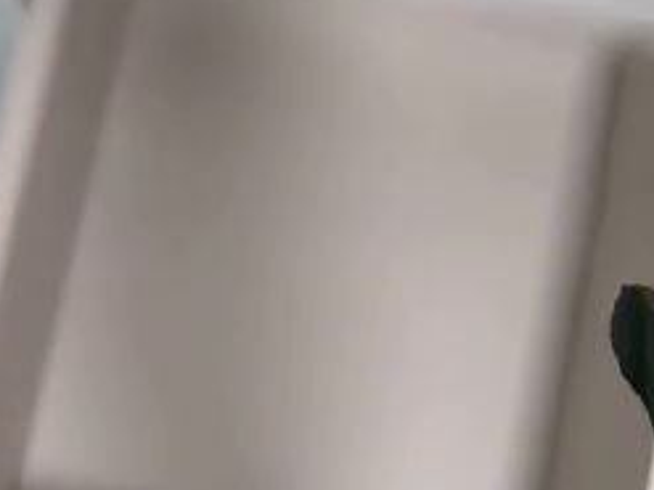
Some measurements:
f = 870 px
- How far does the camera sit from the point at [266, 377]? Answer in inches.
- I'd estimate 21.4in.
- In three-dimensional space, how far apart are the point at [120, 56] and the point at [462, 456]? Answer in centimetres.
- Approximately 33.0cm.
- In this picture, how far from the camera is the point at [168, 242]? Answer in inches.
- Estimated at 21.8in.
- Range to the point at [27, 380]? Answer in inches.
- Estimated at 19.5in.
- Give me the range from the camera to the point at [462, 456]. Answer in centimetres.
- I'd estimate 54.0cm.
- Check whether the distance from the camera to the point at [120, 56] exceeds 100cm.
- no
